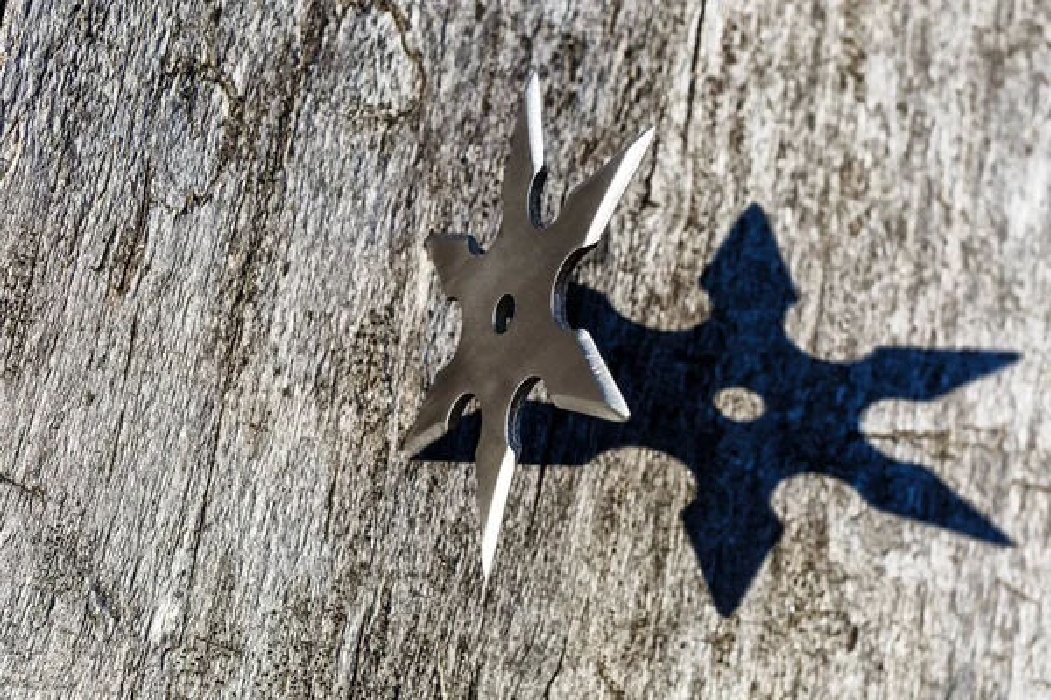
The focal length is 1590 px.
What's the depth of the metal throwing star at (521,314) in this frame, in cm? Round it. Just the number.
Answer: 31
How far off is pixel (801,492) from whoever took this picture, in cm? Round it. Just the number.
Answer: 34
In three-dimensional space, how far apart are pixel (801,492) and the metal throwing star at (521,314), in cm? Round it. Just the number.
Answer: 8
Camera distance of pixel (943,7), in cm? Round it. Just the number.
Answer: 36
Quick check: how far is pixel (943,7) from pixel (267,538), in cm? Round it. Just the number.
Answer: 19
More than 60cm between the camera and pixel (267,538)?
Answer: no
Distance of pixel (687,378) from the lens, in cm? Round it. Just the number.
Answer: 35
